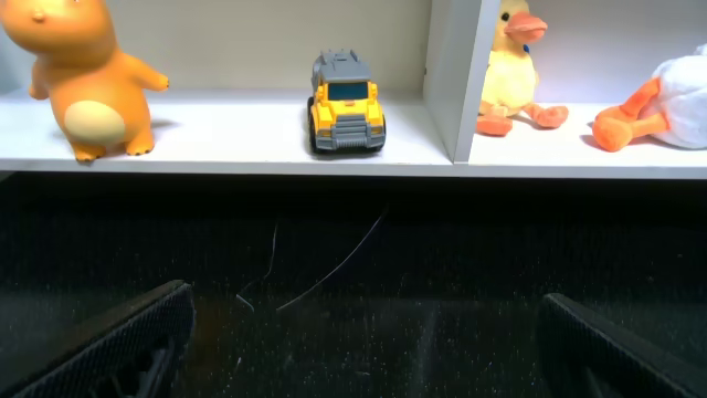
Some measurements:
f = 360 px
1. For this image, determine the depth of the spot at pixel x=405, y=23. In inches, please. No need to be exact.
16 inches.
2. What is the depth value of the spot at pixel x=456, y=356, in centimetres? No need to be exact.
25 centimetres.
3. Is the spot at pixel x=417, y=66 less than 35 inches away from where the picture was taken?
Yes.
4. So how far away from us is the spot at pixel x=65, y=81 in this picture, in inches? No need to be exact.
10 inches.
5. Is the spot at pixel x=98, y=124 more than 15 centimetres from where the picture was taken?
Yes.
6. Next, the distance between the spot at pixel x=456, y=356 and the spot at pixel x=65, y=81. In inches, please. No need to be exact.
14 inches.
